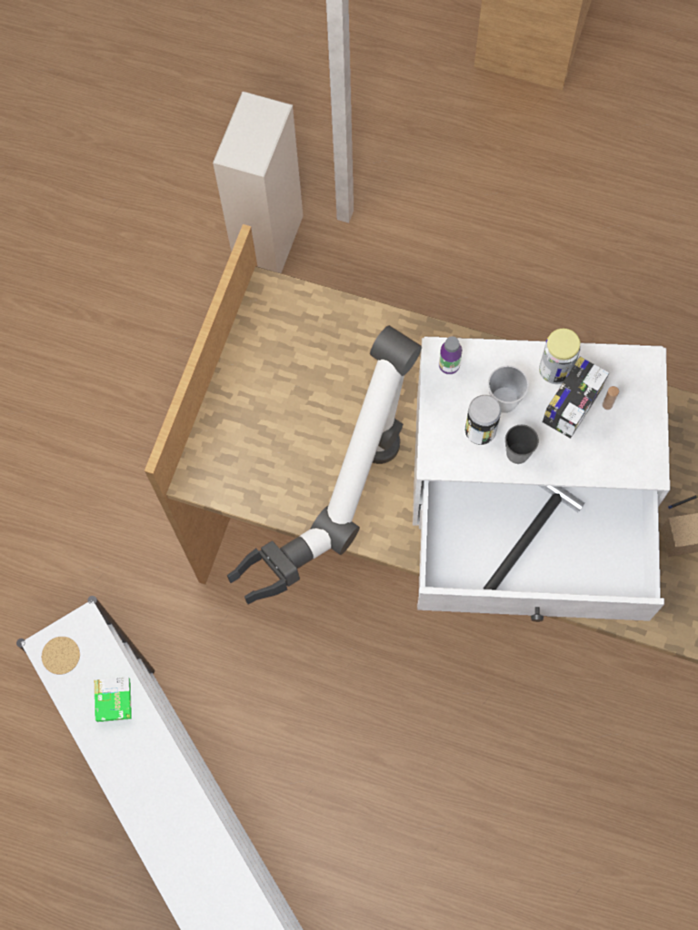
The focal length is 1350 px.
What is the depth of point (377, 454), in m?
3.10
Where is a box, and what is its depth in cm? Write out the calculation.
Pixel: (574, 397)
Edges: (554, 429), (595, 365)
Apparent span = √((595 − 554)² + (429 − 365)²) = 76 px
Physical span ≈ 15.3 cm
Depth = focal length × physical span ÷ apparent span = 1350 × 15.3 ÷ 76 = 271.8 cm
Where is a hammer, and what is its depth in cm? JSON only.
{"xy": [533, 531], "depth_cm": 286.4}
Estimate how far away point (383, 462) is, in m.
3.12
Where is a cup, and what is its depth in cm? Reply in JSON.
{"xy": [508, 386], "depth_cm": 282.0}
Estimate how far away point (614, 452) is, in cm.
277.9
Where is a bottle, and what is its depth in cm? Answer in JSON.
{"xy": [450, 356], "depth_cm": 276.3}
